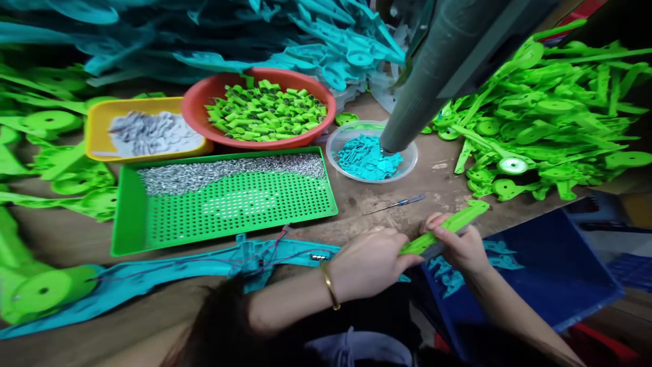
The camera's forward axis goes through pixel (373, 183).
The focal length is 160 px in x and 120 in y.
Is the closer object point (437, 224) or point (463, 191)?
point (437, 224)

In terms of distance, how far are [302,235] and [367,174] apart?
0.527 feet

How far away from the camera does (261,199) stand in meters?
0.249

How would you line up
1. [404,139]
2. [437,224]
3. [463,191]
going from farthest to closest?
[463,191] > [437,224] > [404,139]

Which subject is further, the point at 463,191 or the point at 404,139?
the point at 463,191

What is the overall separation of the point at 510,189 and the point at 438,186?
14.9 centimetres

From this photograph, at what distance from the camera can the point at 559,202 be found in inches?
14.55

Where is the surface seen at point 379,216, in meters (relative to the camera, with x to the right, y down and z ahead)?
(0.011, 0.074, 0.279)

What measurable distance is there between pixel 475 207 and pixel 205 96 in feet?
1.400

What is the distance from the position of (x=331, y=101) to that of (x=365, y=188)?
0.192m

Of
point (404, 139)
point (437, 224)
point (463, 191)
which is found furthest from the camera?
point (463, 191)

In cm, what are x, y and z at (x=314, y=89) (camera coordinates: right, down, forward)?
(-9.7, -20.7, 27.4)

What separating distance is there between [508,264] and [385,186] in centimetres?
89.6

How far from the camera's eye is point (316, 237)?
0.828 ft

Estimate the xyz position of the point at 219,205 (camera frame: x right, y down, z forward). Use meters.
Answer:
(-0.223, 0.041, 0.239)

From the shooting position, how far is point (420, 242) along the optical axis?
222 mm

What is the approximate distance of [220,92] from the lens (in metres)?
0.251

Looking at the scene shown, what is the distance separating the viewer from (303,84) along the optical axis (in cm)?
27.9

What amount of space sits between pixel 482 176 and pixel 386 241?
268 mm

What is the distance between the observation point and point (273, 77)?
27.0 cm

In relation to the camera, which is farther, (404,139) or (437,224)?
(437,224)

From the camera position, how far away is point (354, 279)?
14.8cm

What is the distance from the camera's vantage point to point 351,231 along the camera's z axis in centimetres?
26.4
